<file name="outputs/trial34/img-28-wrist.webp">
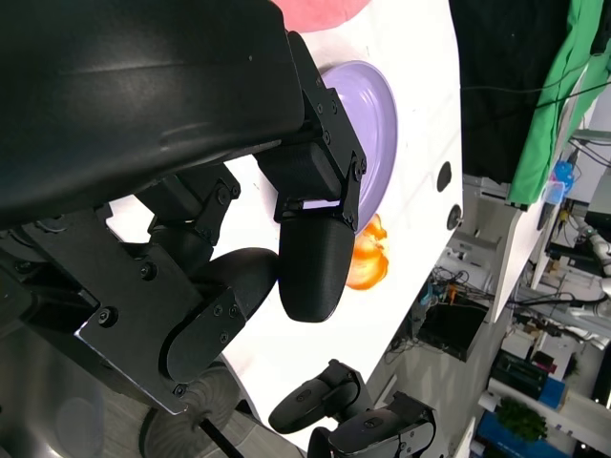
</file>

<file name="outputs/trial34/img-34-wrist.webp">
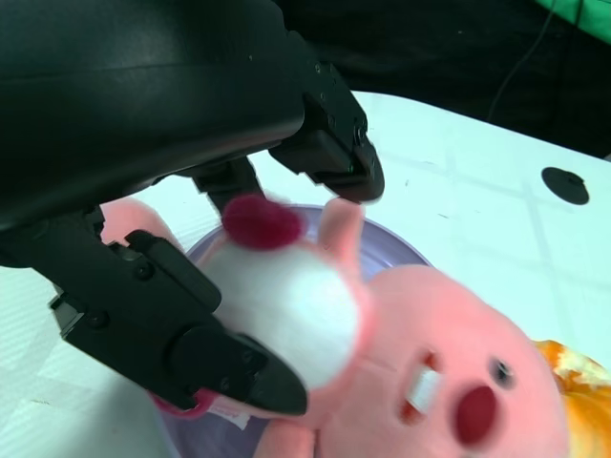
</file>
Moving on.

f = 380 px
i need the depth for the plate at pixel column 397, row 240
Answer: 11.3 inches
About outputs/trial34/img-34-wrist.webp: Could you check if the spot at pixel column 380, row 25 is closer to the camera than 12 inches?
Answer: no
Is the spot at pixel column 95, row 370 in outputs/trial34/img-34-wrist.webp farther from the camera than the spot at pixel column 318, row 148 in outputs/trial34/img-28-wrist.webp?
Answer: yes
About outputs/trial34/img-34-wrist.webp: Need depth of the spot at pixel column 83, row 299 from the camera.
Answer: 2.9 inches
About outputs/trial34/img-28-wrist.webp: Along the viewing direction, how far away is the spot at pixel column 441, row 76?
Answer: 22.7 inches
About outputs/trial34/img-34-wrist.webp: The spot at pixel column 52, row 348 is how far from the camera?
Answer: 8.7 inches
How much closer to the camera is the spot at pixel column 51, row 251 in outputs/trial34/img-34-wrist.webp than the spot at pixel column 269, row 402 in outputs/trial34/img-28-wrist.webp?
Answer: 16.0 inches
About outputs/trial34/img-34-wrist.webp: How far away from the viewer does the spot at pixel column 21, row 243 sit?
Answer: 2.6 inches
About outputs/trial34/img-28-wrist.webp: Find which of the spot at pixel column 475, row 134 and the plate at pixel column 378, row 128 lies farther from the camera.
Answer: the spot at pixel column 475, row 134
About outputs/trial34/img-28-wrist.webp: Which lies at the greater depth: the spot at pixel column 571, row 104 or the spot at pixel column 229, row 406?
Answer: the spot at pixel column 229, row 406
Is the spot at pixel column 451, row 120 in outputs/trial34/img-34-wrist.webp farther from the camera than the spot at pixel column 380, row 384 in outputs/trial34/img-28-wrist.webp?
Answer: no
